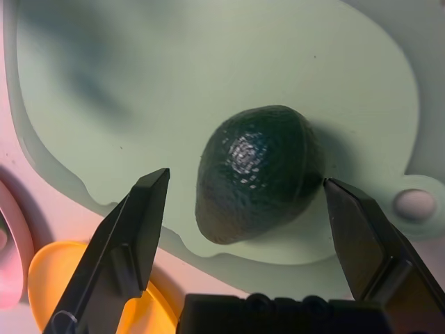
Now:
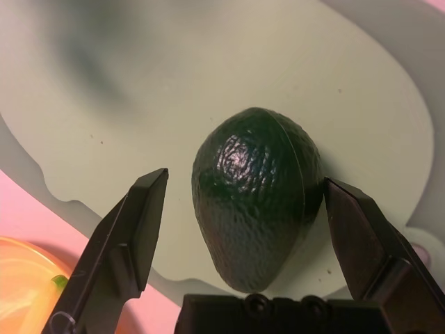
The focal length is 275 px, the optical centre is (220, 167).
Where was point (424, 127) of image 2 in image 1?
[406, 73]
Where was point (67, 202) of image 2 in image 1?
[106, 205]
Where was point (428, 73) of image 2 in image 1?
[401, 17]
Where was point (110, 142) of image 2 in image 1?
[128, 146]
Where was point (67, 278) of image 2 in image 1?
hidden
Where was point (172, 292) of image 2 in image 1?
[206, 267]
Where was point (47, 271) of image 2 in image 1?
hidden
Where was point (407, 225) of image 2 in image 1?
[406, 174]
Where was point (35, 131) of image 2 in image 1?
[68, 148]
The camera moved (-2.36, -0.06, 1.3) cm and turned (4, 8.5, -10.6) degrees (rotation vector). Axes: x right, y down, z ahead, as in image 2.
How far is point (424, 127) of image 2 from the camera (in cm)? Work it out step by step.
Match in image 1: (406, 73)
Lens distortion: small
With the camera's turn undone = (406, 73) rotated by (-4, -8.5, 10.6) degrees = (360, 129)
Parallax in x = 360 - 424 = -64 px
Pixels from centre = 360 - 220 = 140 px
Depth = (focal length * move right - pixels from centre * move ahead) / parallax = (275 * (-2.36) - 140 * 1.3) / (-64) = (-649 - 182) / (-64) = -831 / (-64) = 13.0 cm
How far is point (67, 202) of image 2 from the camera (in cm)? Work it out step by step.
Match in image 1: (106, 205)
Lens distortion: small
With the camera's turn undone = (106, 205) rotated by (-4, -8.5, 10.6) degrees = (46, 201)
Parallax in x = 46 - 67 = -21 px
Pixels from centre = 46 - 220 = -174 px
Depth = (focal length * move right - pixels from centre * move ahead) / parallax = (275 * (-2.36) - (-174) * 1.3) / (-21) = (-649 - (-226.2)) / (-21) = -422.8 / (-21) = 20.1 cm
